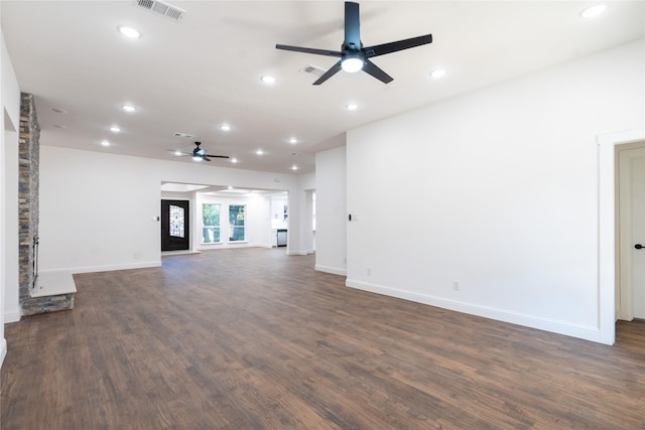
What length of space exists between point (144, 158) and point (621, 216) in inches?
377

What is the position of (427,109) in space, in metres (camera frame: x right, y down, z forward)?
(1.53, -1.54, 4.63)

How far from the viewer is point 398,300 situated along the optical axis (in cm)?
489

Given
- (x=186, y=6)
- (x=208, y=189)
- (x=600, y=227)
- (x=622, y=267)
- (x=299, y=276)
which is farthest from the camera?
(x=208, y=189)

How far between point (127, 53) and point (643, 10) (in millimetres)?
4532

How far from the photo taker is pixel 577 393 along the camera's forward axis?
7.55 ft

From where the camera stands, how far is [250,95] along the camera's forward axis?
4.21 m

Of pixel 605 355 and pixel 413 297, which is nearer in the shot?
pixel 605 355

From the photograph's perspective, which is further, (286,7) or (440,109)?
(440,109)

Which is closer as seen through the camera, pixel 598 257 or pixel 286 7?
pixel 286 7

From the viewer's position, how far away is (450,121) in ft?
14.3

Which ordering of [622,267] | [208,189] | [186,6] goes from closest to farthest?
[186,6]
[622,267]
[208,189]

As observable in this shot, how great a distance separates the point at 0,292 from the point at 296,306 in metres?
3.11

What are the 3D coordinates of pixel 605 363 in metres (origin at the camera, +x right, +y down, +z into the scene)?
(2.45, 1.28, 2.75)

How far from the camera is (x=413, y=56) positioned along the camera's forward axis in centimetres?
321

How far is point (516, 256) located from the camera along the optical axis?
3.75 m

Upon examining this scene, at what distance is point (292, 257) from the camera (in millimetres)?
10547

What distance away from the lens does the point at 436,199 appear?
4.54 m

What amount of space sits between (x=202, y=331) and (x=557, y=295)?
3.94m

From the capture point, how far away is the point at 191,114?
4969mm

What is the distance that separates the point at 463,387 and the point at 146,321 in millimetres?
3616

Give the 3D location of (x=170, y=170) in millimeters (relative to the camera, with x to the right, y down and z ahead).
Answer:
(-4176, -1221, 8758)

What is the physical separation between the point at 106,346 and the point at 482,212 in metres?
4.50
